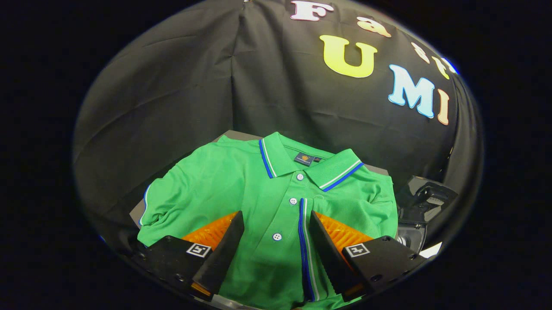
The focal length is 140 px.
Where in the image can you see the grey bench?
[134, 213]

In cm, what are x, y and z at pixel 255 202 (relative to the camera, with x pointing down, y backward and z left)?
(6.2, -17.6, 3.2)

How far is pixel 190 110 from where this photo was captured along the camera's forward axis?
521 millimetres

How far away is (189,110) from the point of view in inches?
20.54

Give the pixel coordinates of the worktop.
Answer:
[235,136]

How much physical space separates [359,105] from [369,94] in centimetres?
10.3

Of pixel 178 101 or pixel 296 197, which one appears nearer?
pixel 296 197

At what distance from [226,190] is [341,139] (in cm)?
76.4

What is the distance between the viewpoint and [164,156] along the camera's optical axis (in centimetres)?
49.5

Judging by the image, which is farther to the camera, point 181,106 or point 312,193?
point 181,106

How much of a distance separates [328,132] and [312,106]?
0.198 meters

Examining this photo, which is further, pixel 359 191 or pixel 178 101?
pixel 178 101

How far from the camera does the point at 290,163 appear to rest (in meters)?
0.230

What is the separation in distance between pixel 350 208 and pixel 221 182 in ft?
0.596

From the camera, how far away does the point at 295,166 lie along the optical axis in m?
0.228

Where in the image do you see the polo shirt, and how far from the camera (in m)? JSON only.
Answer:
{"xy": [267, 202], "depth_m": 0.177}

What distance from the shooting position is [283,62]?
0.566 m

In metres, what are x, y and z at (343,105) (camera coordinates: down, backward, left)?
(-0.350, -0.659, -0.349)

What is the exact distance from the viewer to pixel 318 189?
196 millimetres

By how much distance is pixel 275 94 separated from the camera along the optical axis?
69.6cm
